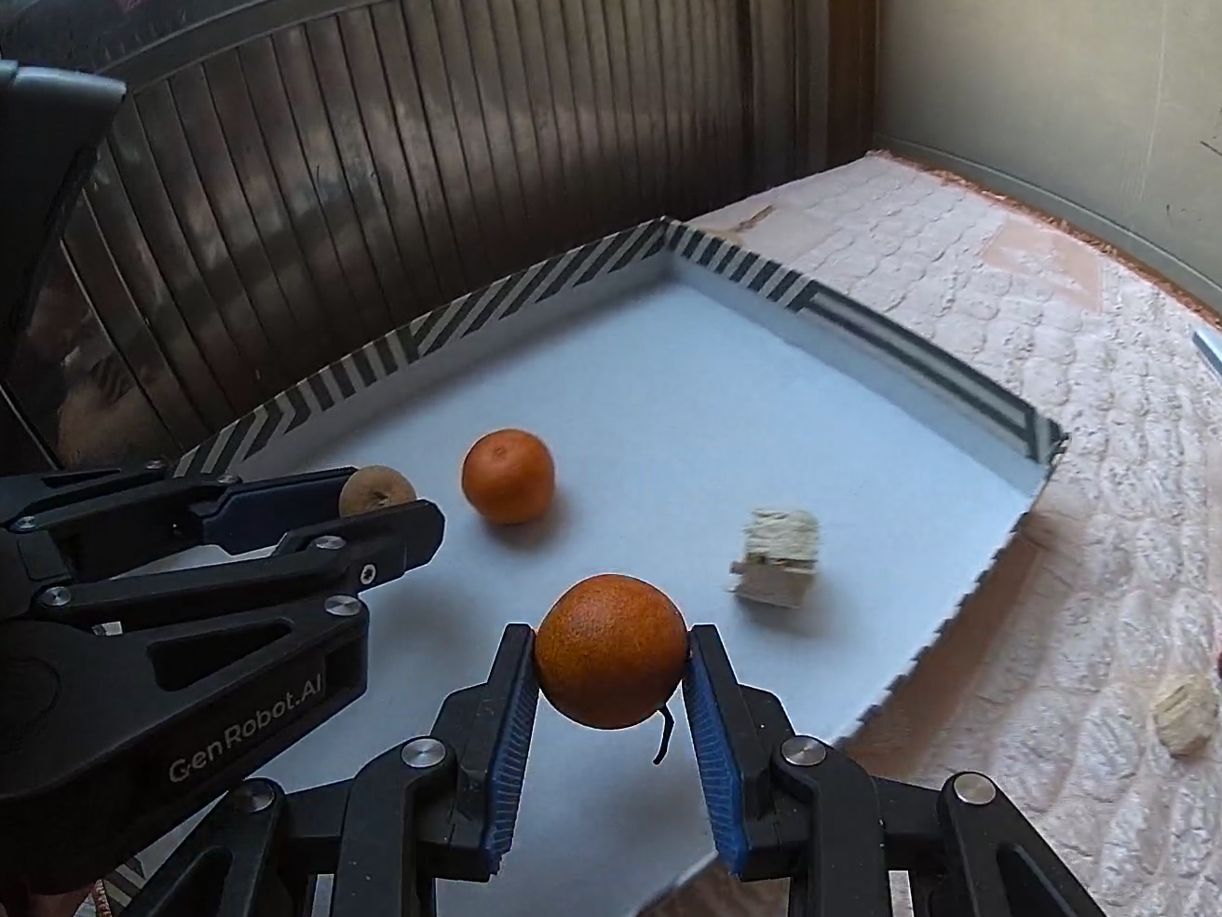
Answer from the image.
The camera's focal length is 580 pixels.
Question: Guess how far the orange is from the lens.
Answer: 0.105 m

Question: Would a 0.07 m slot accommodate the orange widthwise? Answer yes or no.
Answer: yes

